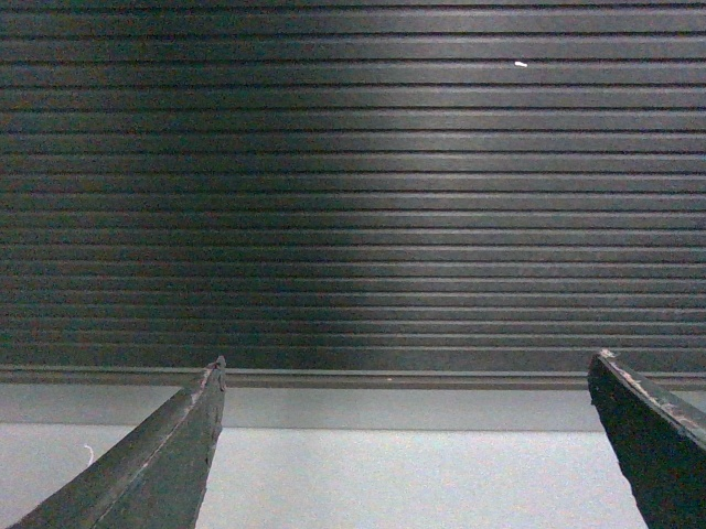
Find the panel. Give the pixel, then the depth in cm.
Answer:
(353, 189), 49.7 cm

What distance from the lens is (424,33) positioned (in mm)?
421

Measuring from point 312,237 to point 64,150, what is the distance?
0.940 ft

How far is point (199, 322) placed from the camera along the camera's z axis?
596 mm

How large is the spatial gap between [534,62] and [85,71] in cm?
44.7

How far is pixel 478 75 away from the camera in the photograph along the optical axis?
43.7cm

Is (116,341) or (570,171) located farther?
(116,341)

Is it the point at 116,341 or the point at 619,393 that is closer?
the point at 619,393

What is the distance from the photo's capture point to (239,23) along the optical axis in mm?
417

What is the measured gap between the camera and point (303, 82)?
17.42 inches

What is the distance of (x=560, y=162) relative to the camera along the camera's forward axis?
1.570 feet

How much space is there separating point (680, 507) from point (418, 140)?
434 mm

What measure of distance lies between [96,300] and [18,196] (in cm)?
15.1

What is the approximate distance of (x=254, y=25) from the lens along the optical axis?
0.417 meters

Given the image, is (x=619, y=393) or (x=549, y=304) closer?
(x=619, y=393)

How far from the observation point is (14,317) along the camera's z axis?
0.603 m

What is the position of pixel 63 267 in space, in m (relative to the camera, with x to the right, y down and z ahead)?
(-0.378, -0.009, 0.557)

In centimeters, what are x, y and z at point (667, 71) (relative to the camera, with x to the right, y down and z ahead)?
(29.9, -19.9, 43.2)
